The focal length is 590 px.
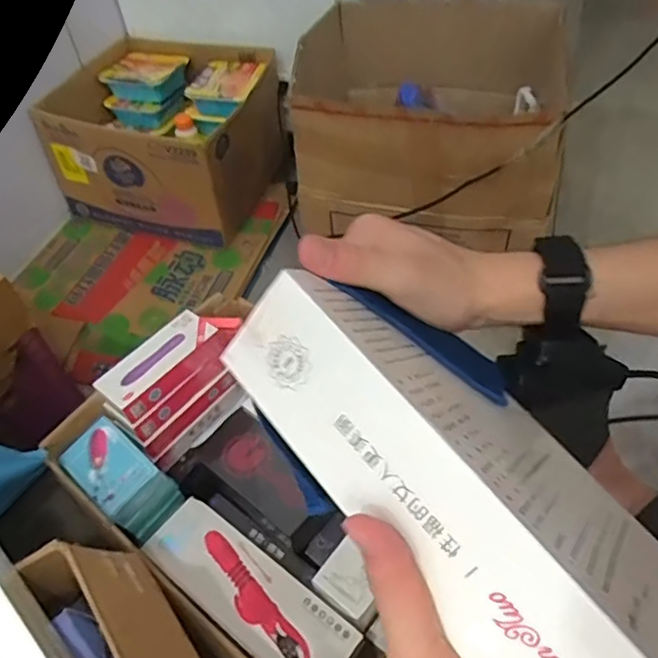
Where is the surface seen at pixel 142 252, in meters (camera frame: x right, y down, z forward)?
(-0.419, -0.171, 1.324)

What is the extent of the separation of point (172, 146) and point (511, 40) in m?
0.710

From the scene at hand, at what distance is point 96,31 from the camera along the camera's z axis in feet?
4.534

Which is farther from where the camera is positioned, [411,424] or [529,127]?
[529,127]

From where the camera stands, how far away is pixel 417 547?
253 mm

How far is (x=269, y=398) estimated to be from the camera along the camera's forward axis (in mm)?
291

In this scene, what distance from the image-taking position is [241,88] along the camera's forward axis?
1298mm

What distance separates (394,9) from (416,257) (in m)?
1.053

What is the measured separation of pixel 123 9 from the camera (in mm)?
1397

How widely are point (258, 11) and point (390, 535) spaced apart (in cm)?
137.9

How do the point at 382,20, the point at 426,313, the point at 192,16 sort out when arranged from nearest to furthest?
the point at 426,313 → the point at 382,20 → the point at 192,16

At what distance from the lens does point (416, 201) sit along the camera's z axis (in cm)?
99.1

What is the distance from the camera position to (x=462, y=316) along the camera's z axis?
13.02 inches

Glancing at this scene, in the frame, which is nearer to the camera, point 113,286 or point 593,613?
point 593,613

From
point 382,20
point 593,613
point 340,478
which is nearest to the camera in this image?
point 593,613

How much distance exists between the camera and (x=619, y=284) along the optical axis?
0.327 meters

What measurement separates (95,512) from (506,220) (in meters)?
0.756

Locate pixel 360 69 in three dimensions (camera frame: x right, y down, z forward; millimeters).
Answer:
(74, -602, 1367)

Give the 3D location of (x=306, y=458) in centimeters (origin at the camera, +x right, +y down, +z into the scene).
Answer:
(-1.1, 6.2, 28.3)

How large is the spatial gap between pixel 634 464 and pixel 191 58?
1.295 metres

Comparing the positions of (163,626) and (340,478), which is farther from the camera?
(163,626)

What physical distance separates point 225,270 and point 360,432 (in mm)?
1117

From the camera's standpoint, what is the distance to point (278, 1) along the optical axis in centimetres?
131.3
